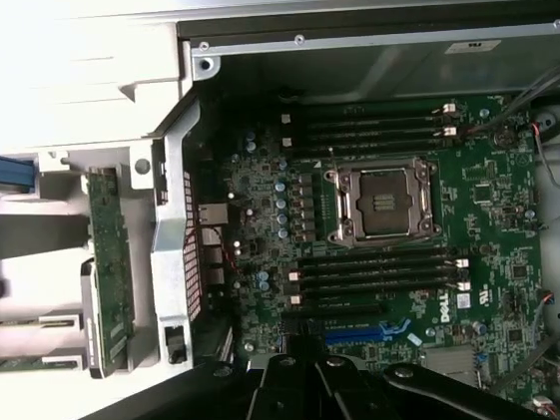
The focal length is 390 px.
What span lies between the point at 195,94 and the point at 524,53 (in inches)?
8.81

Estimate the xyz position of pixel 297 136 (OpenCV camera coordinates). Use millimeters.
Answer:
(16, -66, 352)

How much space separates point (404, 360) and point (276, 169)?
210mm

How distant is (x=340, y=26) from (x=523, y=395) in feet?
1.191

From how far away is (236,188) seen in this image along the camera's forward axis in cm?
35.4

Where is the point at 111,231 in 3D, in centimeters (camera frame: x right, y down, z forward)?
(-13.6, 1.8, 31.3)

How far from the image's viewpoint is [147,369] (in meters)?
0.365

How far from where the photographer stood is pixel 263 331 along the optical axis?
35.4cm

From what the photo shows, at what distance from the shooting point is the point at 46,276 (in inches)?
14.11

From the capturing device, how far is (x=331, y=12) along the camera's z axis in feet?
0.670

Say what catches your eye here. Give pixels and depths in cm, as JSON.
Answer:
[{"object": "ram", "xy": [18, 324], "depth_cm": 35.1}]

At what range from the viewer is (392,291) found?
35.6cm

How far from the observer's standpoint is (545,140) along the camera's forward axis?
37.4 cm

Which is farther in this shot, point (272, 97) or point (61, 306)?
point (61, 306)

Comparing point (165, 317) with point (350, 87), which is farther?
point (350, 87)

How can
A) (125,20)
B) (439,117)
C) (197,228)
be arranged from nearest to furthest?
(125,20), (197,228), (439,117)

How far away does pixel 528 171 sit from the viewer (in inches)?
14.16

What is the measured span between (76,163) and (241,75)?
0.424 ft
